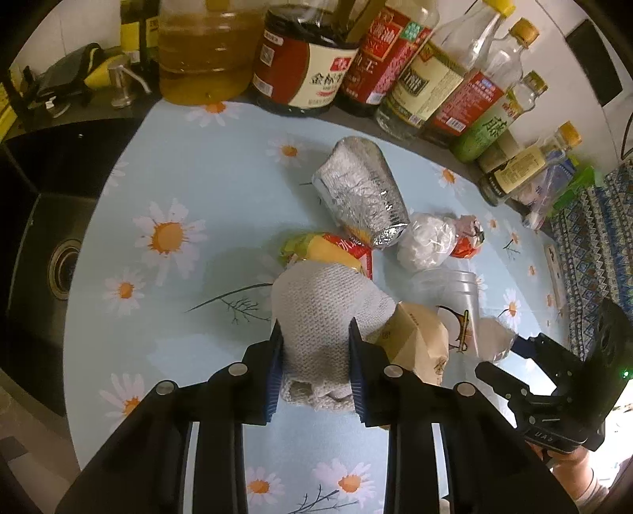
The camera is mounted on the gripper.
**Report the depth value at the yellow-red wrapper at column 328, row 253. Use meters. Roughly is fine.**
0.17 meters

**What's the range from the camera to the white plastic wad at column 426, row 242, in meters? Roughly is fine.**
0.18 meters

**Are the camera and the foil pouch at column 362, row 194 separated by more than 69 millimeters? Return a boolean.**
true

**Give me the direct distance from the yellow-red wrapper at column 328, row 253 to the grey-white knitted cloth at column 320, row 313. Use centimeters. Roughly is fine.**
8 centimeters

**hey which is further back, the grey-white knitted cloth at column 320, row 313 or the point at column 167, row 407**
the grey-white knitted cloth at column 320, row 313

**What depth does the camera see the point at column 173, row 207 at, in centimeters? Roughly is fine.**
17 centimeters

